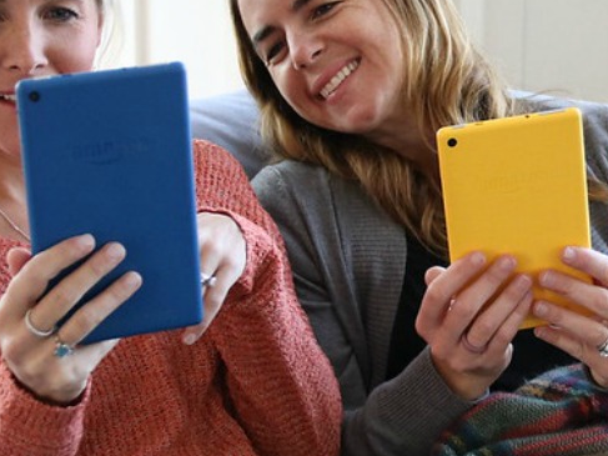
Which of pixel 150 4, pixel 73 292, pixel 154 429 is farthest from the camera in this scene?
pixel 150 4

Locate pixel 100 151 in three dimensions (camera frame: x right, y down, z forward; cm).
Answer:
(-15, -6, 117)

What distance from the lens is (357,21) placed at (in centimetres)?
167

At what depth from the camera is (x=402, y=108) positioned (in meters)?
1.72

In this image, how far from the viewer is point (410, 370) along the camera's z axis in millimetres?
1475

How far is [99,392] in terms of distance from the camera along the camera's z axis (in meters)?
1.41

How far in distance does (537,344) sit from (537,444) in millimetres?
190

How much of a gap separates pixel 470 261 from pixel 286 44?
471 millimetres

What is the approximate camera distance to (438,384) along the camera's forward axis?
1452 mm

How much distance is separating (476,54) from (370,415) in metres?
0.50

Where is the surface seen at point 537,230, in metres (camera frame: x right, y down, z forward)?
(0.21, 0.00, 1.35)

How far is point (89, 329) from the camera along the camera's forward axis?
116cm

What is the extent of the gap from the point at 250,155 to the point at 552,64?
1.55 metres

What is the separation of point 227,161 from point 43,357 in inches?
18.4

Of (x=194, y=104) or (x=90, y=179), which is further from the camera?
(x=194, y=104)

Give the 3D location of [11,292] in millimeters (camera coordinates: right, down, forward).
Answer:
(-215, 48, 1153)

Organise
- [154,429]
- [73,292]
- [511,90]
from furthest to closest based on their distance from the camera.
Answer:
[511,90] > [154,429] > [73,292]

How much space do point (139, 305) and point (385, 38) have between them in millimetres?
601

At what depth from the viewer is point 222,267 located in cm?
132

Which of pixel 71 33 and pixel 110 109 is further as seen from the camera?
pixel 71 33

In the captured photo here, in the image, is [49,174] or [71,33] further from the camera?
[71,33]

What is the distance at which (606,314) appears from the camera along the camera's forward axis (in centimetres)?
137

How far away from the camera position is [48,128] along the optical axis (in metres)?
1.16
